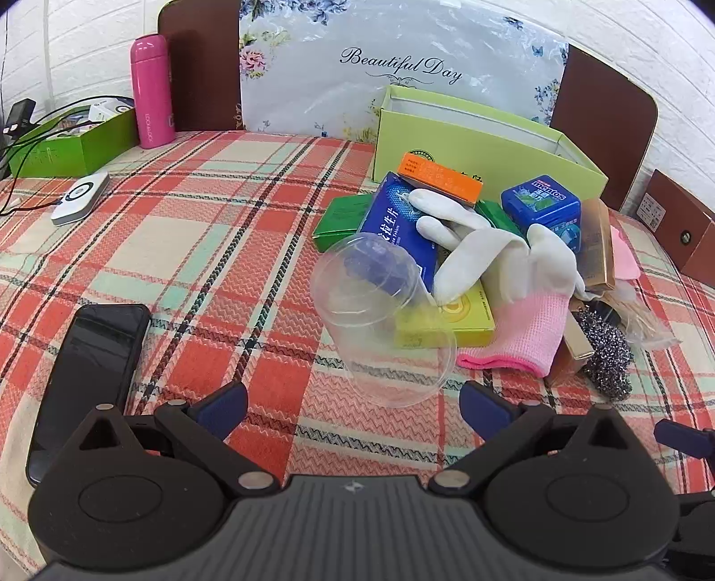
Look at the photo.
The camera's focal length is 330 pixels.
<question>What depth would a depth sensor at the camera report for the black phone at (90, 376)? A rough figure will do. Write numbers in words.</question>
<answer>sixteen centimetres</answer>
<question>How far away from the viewer does the open light-green box at (486, 144) sit? A rough figure will do. Write numbers in words.</question>
<answer>thirty centimetres</answer>
<question>What's farther from the viewpoint: the steel scourer at (608, 352) or the pink bottle at (149, 90)?</question>
<answer>the pink bottle</answer>
